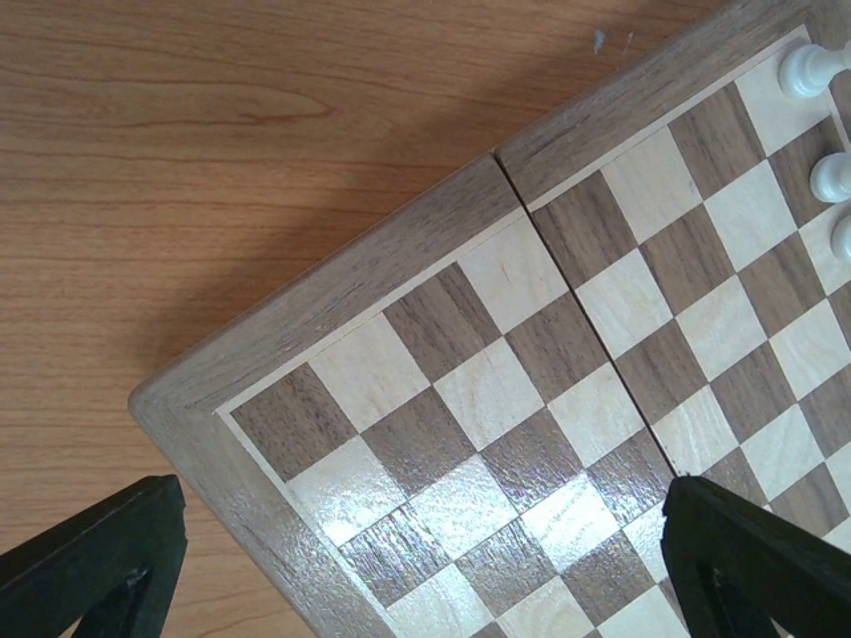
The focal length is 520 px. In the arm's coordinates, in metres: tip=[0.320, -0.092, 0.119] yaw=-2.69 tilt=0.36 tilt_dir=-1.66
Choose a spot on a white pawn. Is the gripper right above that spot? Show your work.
White pawn: at (831, 173)
Going straight down, the gripper lands at: (378, 394)
Offset right in the image ≈ 0.164 m
Offset up in the image ≈ 0.075 m
Image right, in the arm's axes = (cos(yaw), sin(yaw)) = (cos(-2.69), sin(-2.69)) = (-0.900, -0.436)
Image up, in the arm's axes = (-sin(yaw), cos(yaw)) = (0.436, -0.900)
Move = offset right · image right + offset up · image up = 0.164 · (-0.900, -0.436) + 0.075 · (0.436, -0.900) = (-0.115, -0.139) m
Goal = tip + move = (0.320, -0.092) + (-0.115, -0.139) = (0.205, -0.231) m
Length of the move = √((-0.115)² + (-0.139)²) = 0.180 m
Lined up (within 0.02 m)? 0.180 ≥ 0.02, so no
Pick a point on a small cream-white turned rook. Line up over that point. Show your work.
Small cream-white turned rook: at (807, 69)
Going straight down, the gripper lands at: (378, 394)
Offset right in the image ≈ 0.153 m
Offset up in the image ≈ 0.111 m
Image right, in the arm's axes = (cos(yaw), sin(yaw)) = (cos(-2.69), sin(-2.69)) = (-0.900, -0.436)
Image up, in the arm's axes = (-sin(yaw), cos(yaw)) = (0.436, -0.900)
Move = offset right · image right + offset up · image up = 0.153 · (-0.900, -0.436) + 0.111 · (0.436, -0.900) = (-0.089, -0.167) m
Goal = tip + move = (0.320, -0.092) + (-0.089, -0.167) = (0.231, -0.259) m
Length of the move = √((-0.089)² + (-0.167)²) = 0.189 m
Lined up before the move (within 0.02 m)? 0.189 ≥ 0.02, so no
